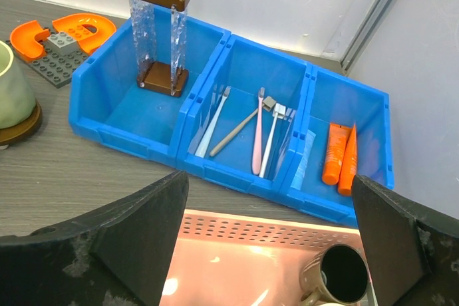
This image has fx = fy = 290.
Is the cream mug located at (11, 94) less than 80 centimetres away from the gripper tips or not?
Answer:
yes
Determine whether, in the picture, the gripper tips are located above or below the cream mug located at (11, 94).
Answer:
below
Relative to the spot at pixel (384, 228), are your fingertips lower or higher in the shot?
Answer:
higher
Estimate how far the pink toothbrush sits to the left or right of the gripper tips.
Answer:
2.6 centimetres to the left
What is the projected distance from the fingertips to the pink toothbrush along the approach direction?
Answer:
21.7 centimetres
